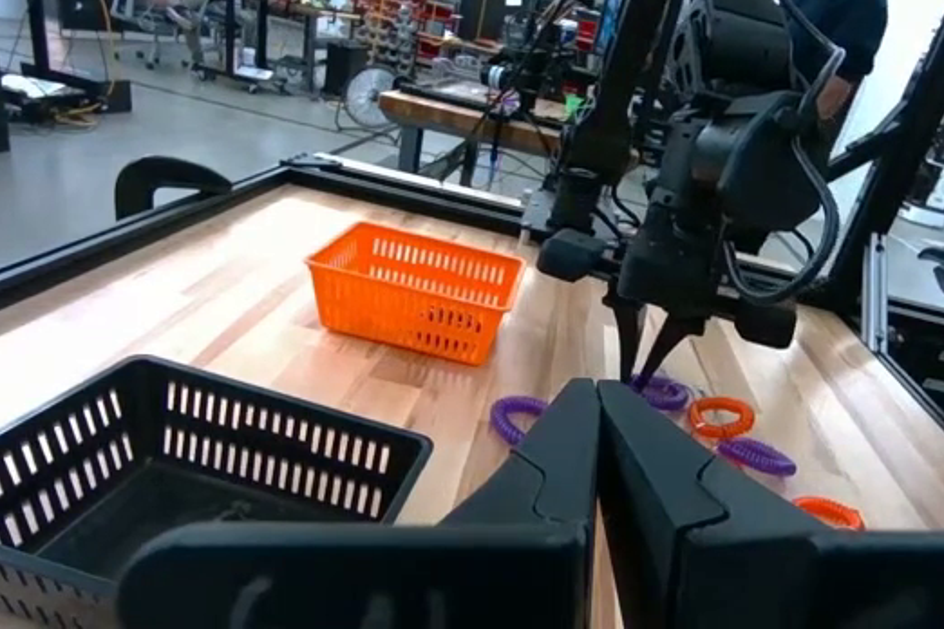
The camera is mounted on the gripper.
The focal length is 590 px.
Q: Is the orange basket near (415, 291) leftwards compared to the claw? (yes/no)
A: yes
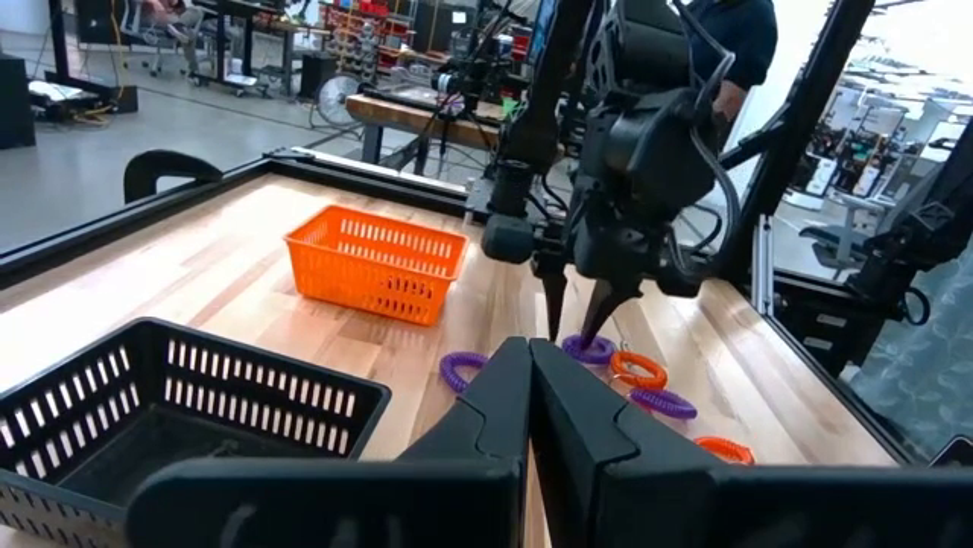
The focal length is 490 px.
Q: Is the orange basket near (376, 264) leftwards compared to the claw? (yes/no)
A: yes
